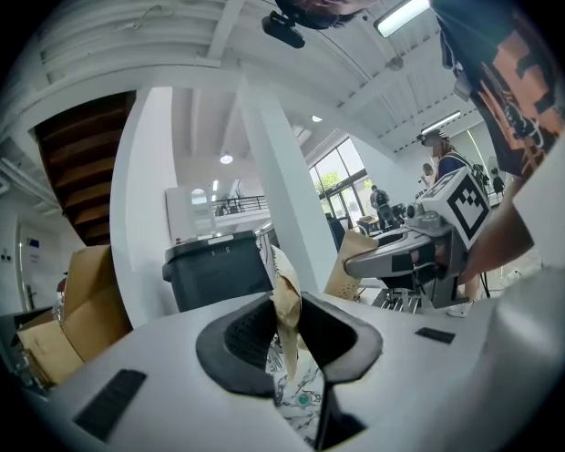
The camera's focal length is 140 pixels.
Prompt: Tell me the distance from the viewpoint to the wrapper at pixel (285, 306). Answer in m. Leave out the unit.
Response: 0.086

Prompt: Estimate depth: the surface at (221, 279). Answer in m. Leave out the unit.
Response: 0.642

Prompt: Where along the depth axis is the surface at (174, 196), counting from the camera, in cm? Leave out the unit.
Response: 142.3

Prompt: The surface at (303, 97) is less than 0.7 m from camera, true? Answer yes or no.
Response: No.

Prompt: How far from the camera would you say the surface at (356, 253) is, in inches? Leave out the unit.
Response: 6.3

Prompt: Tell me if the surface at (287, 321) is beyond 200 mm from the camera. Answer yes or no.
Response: No.

